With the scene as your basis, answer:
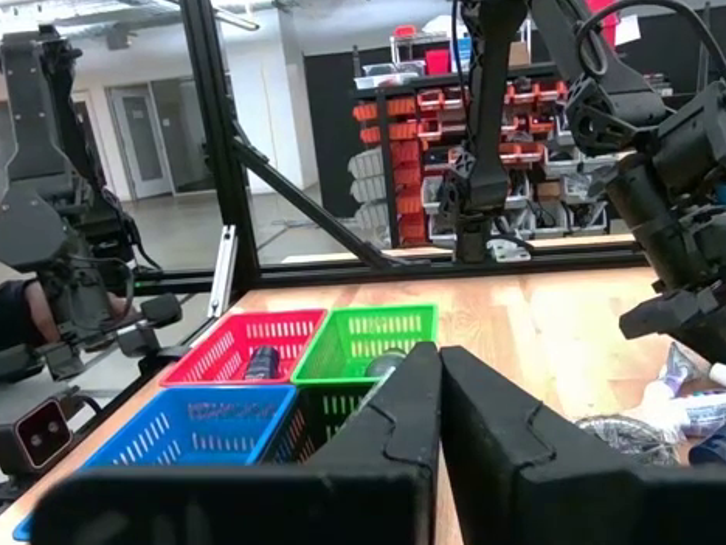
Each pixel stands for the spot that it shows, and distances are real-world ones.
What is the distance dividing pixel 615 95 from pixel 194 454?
18.56 inches

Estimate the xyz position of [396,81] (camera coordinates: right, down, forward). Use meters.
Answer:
(0.171, -0.959, 2.513)

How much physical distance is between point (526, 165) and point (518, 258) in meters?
1.590

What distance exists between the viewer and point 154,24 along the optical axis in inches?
168.70

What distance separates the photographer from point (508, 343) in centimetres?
53.0

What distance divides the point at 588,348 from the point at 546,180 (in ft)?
6.137

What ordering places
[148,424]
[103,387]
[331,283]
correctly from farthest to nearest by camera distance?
[331,283] → [103,387] → [148,424]

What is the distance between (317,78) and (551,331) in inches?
140.79

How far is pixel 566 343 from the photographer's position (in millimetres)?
513

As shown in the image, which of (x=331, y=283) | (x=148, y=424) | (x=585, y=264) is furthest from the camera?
(x=331, y=283)

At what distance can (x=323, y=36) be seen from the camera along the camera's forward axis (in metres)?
4.184

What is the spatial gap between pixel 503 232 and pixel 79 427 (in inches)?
23.47

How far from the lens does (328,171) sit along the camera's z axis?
3845 mm

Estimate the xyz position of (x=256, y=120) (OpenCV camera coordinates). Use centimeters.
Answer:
(-93.8, -135.1, 450.4)

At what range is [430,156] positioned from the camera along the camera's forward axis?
263.7cm

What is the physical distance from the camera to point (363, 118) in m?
2.713

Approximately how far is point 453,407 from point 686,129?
0.397 metres

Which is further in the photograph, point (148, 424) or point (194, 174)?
point (194, 174)

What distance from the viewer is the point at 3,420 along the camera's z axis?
0.406 m

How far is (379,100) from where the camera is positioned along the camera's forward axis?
257.2cm

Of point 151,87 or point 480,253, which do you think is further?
point 151,87

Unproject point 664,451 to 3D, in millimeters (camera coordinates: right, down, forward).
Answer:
(207, 123, 331)

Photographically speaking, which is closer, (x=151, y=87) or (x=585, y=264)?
(x=585, y=264)
